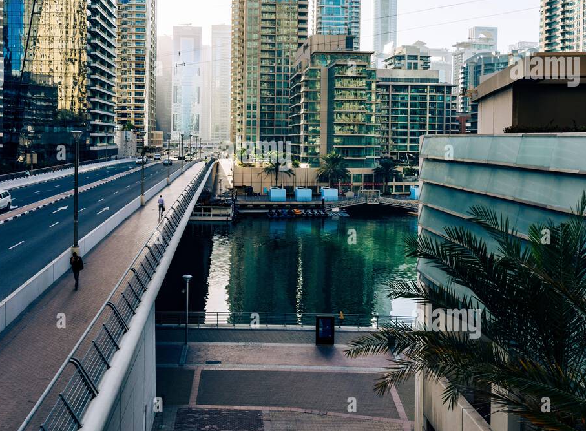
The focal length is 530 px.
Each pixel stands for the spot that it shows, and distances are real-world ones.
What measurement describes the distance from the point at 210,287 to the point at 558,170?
42412 millimetres

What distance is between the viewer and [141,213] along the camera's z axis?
1501 inches

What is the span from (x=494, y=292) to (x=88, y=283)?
1508cm

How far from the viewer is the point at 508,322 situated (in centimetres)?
817

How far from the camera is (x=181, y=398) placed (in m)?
22.3

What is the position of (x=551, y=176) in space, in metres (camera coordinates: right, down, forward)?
(5.47, -0.84, 11.71)

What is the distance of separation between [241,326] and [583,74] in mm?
21859

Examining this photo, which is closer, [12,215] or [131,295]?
[131,295]

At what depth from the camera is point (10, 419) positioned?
9.43 m

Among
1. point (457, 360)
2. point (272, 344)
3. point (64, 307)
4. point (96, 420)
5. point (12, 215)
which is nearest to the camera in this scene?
point (457, 360)

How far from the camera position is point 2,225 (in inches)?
1275

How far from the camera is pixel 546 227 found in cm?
1073

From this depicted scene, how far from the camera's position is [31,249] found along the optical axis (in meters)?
25.5

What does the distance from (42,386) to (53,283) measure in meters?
9.20

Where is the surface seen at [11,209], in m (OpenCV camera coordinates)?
(-21.29, -0.42, 39.02)

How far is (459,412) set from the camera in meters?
14.9

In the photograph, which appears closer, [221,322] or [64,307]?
[64,307]

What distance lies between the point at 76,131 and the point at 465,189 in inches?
568

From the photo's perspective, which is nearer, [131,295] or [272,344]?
[131,295]

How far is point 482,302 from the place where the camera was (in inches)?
347

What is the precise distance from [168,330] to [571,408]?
2713cm

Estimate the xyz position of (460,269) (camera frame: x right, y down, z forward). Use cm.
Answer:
(264, 83, 869)

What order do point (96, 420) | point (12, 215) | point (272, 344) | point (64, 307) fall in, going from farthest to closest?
point (12, 215), point (272, 344), point (64, 307), point (96, 420)
